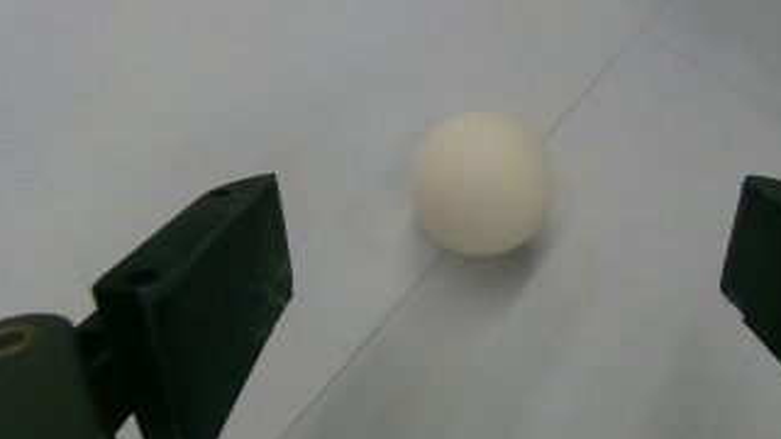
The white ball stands 38 mm high.
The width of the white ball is 36 mm.
